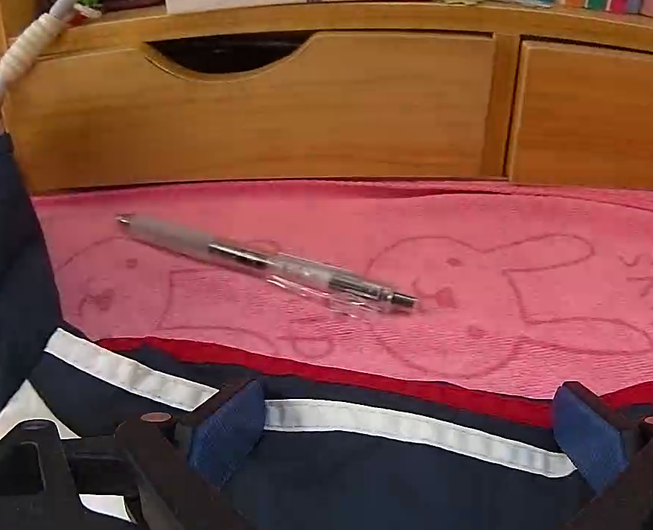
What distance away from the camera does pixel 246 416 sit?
12.2cm

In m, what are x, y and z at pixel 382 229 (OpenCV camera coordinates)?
(0.023, -0.014, 0.228)

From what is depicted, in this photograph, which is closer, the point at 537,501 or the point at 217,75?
the point at 537,501

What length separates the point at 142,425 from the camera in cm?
9.5

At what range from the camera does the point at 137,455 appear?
3.24 inches

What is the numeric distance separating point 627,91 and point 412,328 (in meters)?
0.145

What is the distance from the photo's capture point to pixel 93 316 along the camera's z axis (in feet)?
0.660

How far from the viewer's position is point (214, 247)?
0.732 feet

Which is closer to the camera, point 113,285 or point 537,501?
point 537,501

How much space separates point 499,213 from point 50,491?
0.208m

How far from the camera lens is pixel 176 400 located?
0.444 ft

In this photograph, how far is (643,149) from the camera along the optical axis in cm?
22.8

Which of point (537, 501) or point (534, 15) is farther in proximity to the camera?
point (534, 15)

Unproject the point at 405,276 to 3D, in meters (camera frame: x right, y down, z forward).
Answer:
(0.029, 0.004, 0.208)

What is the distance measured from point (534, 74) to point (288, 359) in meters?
0.154

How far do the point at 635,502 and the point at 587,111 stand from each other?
20.4 cm

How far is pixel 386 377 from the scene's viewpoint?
6.60 inches

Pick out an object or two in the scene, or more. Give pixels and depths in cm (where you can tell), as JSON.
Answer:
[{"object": "pen", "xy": [266, 264], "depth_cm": 21.4}, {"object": "jacket", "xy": [400, 484]}, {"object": "towel", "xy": [549, 283], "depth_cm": 20.0}]
